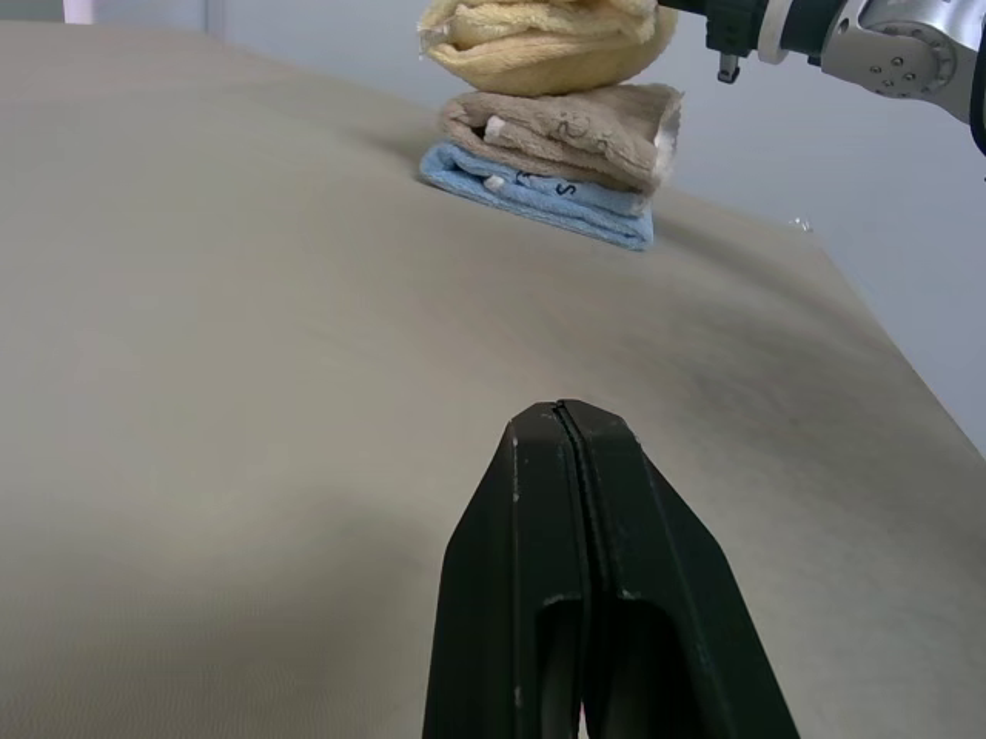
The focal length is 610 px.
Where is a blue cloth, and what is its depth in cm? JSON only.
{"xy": [587, 208], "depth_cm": 39.0}
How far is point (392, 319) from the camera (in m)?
0.231
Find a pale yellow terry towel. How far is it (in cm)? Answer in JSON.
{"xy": [512, 46], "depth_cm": 35.7}
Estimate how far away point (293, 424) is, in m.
0.168
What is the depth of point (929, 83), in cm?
30.9
